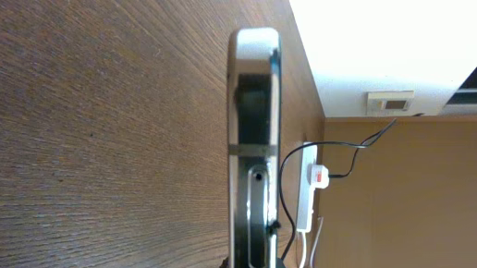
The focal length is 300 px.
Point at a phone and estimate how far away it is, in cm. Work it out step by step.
Position in the image: (253, 92)
Opposite edges: (229, 179), (277, 179)
Size in the image = 277 - 229 = 48 px
Actual size ≈ 1.1 cm
Distance = focal length · actual size / size in the image = 300 · 1.1 / 48 = 6.9 cm
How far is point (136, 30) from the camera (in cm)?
17.2
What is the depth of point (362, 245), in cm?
98.3
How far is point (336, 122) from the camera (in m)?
1.09
